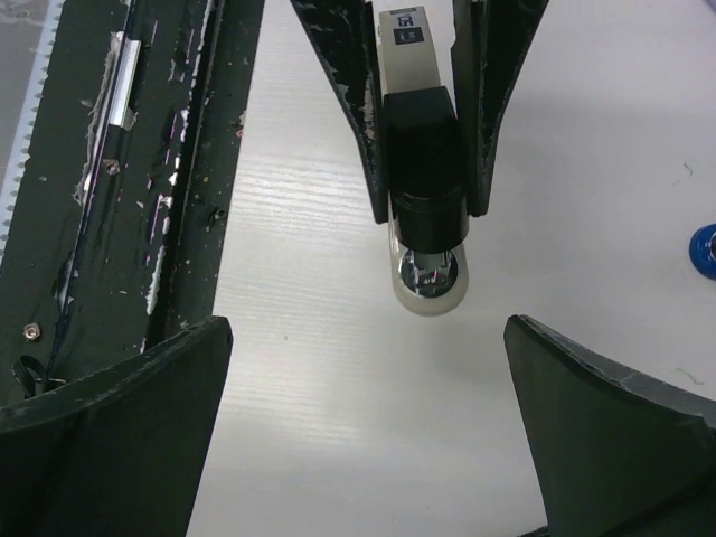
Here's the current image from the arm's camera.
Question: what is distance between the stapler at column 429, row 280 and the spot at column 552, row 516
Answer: ~10.4cm.

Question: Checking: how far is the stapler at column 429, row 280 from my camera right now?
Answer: ~20.0cm.

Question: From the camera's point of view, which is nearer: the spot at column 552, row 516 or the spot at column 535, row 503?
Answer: The spot at column 552, row 516.

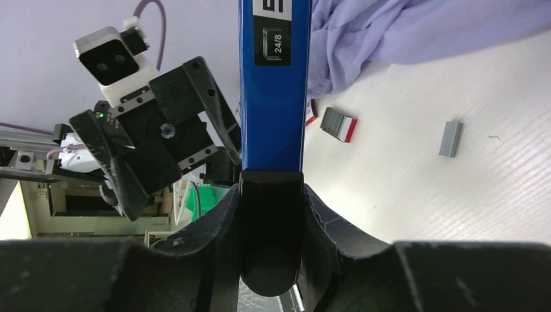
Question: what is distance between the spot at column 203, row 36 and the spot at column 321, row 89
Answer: ~44.2cm.

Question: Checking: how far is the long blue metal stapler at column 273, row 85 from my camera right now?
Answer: ~10.2cm.

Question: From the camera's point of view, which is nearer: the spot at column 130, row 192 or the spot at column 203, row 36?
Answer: The spot at column 130, row 192.

